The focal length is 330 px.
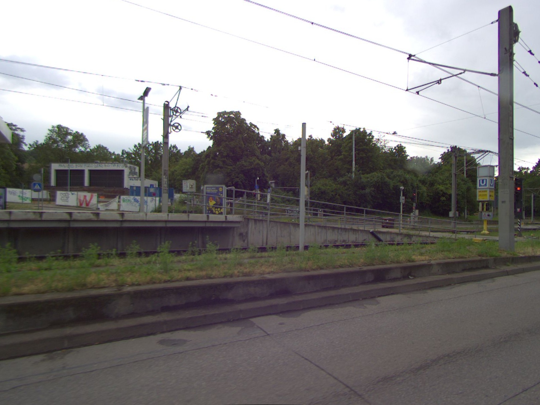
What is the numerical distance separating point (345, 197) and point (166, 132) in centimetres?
2502

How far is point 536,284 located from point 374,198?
35.5 meters

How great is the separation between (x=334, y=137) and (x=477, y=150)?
109 ft

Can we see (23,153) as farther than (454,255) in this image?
Yes

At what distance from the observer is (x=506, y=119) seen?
33.3 ft

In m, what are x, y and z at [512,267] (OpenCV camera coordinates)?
(6.16, 1.58, 8.52)

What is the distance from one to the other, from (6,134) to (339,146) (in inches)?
2245

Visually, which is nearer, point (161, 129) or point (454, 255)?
point (454, 255)

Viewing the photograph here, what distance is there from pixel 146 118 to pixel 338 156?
44917mm

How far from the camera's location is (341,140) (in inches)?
2489

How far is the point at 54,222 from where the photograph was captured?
8066 mm

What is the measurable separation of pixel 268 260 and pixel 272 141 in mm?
57597

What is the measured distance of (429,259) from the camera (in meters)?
7.40

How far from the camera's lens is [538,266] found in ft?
29.7

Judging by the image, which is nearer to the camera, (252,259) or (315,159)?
(252,259)

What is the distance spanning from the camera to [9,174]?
74.3m

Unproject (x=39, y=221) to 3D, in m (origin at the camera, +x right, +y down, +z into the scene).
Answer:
(-5.52, 0.44, 7.88)

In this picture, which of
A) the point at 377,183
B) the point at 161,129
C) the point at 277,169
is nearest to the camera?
the point at 161,129

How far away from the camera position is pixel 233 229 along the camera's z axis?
11280 millimetres

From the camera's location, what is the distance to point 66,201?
43807mm

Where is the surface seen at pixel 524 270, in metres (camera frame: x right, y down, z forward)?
(6.42, 1.64, 8.45)

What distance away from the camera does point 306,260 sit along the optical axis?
614 cm

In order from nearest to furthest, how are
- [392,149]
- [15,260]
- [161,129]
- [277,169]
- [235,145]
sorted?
[15,260] → [161,129] → [235,145] → [277,169] → [392,149]
